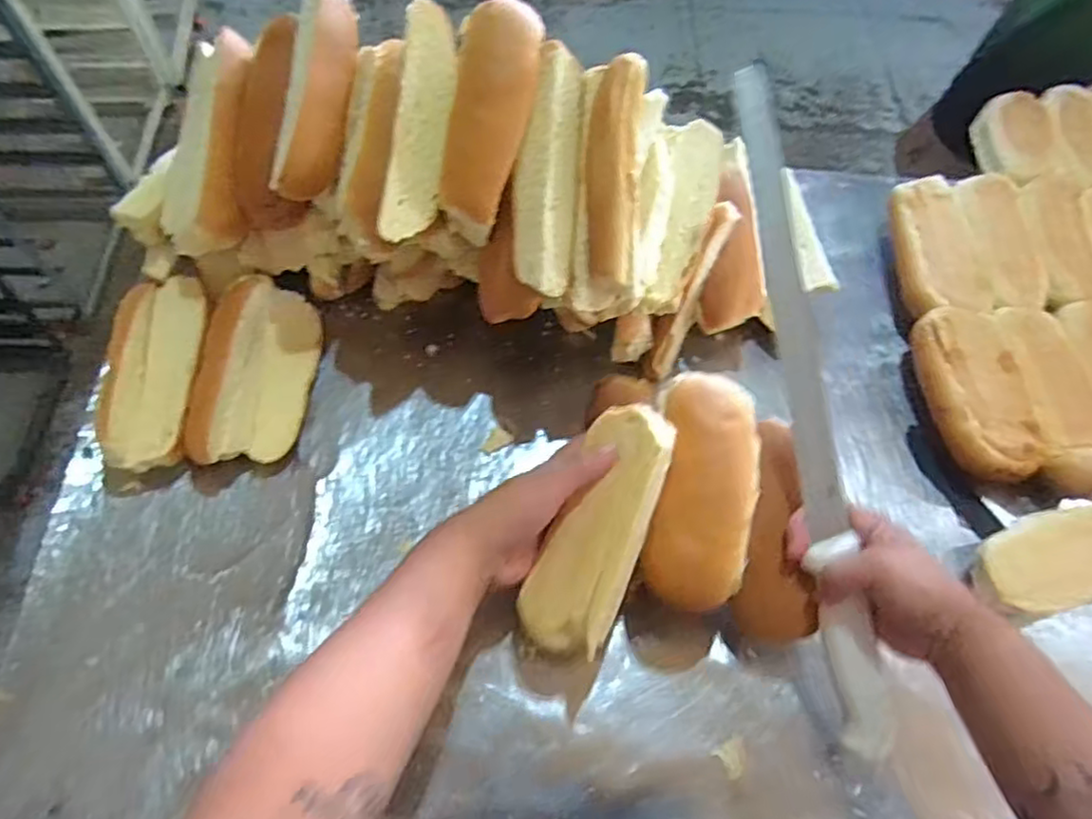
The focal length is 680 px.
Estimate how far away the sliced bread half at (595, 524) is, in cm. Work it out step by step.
Edges: (643, 403), (549, 653)
Real span ≈ 17.0 cm
Span in pixels = √((643 - 549)² + (653 - 403)²) = 267 px
Depth = focal length × real span / span in pixels = 680 × 17.0 / 267 = 43.3 cm
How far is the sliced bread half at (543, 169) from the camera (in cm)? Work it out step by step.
Edges: (557, 41), (543, 298)
Real span ≈ 17.3 cm
Span in pixels = √((557 - 543)² + (298 - 41)²) = 257 px
Depth = focal length × real span / span in pixels = 680 × 17.3 / 257 = 45.8 cm
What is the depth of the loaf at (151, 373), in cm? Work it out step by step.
Edges: (175, 275), (137, 473)
Real span ≈ 15.9 cm
Span in pixels = √((175 - 137)² + (473 - 275)²) = 202 px
Depth = focal length × real span / span in pixels = 680 × 15.9 / 202 = 53.5 cm
